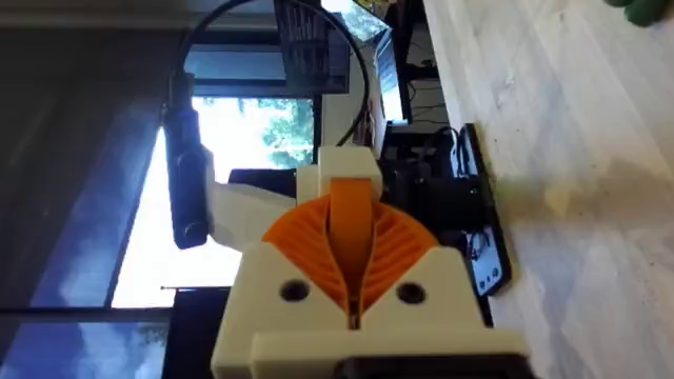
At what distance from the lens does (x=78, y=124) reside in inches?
94.17

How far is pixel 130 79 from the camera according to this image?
2544mm

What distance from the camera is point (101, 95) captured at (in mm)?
2486

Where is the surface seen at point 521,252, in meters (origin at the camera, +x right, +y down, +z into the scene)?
(0.164, 0.062, 0.349)

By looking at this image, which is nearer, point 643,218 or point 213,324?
point 643,218

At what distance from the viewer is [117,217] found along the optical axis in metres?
2.165

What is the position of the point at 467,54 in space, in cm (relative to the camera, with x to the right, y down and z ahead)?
(15.6, -16.1, 47.7)

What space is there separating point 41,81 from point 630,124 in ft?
10.482

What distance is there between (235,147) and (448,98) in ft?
7.407

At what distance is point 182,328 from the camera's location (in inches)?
67.01

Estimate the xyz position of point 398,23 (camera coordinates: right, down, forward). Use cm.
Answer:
(13.9, -38.9, 93.3)

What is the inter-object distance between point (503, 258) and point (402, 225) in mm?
268

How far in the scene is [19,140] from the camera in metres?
2.328

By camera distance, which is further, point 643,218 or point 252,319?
point 643,218

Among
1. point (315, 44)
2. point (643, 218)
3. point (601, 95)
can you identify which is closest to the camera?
point (643, 218)

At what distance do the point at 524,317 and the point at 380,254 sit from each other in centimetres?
27.6

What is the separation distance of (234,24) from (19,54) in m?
1.490

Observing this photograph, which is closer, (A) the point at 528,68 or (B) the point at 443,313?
(B) the point at 443,313

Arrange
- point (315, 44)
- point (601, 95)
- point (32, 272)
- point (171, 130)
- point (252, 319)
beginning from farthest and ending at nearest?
point (32, 272)
point (315, 44)
point (171, 130)
point (601, 95)
point (252, 319)

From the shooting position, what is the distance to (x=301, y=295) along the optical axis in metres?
0.116

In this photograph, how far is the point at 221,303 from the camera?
69.29 inches

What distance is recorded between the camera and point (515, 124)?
0.360 meters

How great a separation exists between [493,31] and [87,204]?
2.410m
